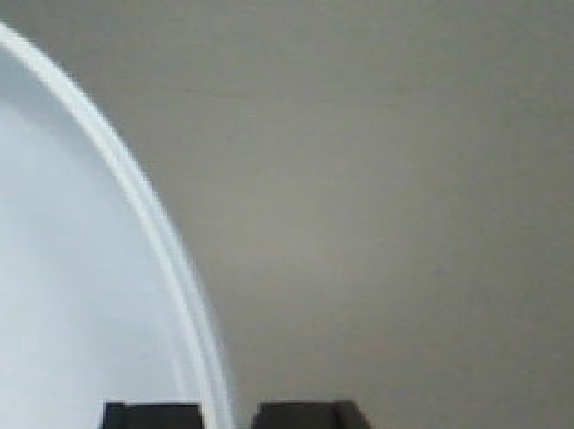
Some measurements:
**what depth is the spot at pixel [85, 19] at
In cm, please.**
108 cm

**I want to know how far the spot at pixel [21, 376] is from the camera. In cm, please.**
16 cm

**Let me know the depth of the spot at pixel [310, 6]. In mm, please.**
1994 mm

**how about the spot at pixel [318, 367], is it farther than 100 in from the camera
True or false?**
false

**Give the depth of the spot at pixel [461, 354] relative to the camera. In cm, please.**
134 cm

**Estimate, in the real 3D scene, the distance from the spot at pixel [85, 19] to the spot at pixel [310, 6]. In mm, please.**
984 mm

